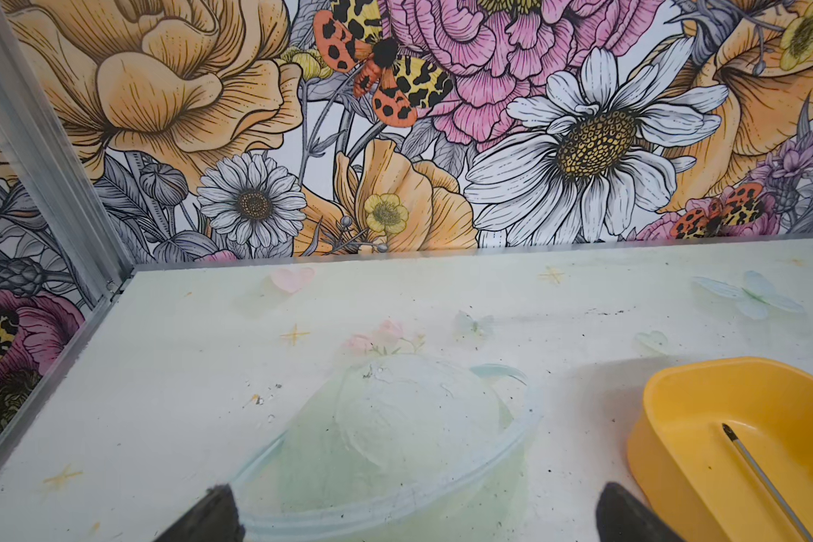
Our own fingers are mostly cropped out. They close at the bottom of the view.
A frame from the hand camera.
**Is the bin located at 701,392 rightward of where the gripper currently is?**
Yes.

**Does the TCP fall short of the bin located at 701,392 after 10 inches along its heading?**
No.

**the screwdriver located at 791,510 less than 7 inches from the end effector fingertips**
No.

